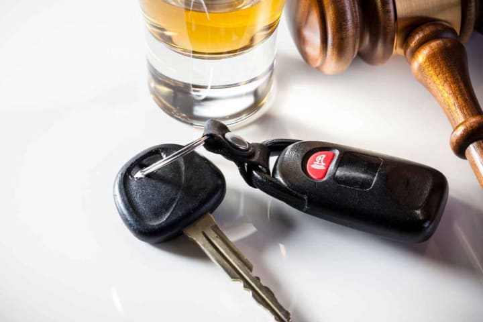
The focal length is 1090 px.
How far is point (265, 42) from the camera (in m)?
0.375
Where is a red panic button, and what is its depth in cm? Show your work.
Pixel: (319, 164)
Opposite edges: (310, 177), (329, 151)
Size in pixels = √((329 − 310)² + (177 − 151)²) = 32 px
Actual size ≈ 1.0 cm
Depth = focal length × actual size / size in pixels = 1090 × 1.0 / 32 = 34.1 cm
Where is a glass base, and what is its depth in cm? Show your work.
Pixel: (211, 98)
Opposite edges: (152, 96), (267, 98)
Size in pixels = √((267 − 152)² + (98 − 96)²) = 115 px
Actual size ≈ 4.0 cm
Depth = focal length × actual size / size in pixels = 1090 × 4.0 / 115 = 37.9 cm
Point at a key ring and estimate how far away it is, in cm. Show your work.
Pixel: (171, 157)
Opposite edges: (134, 177), (208, 136)
Size in pixels = √((208 − 134)² + (177 − 136)²) = 85 px
Actual size ≈ 2.7 cm
Depth = focal length × actual size / size in pixels = 1090 × 2.7 / 85 = 34.6 cm
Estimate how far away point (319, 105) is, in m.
0.397
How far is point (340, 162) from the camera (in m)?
0.346
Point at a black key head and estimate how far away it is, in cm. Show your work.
Pixel: (166, 192)
Opposite edges: (118, 210), (223, 175)
Size in pixels = √((223 − 118)² + (210 − 175)²) = 111 px
Actual size ≈ 3.5 cm
Depth = focal length × actual size / size in pixels = 1090 × 3.5 / 111 = 34.4 cm
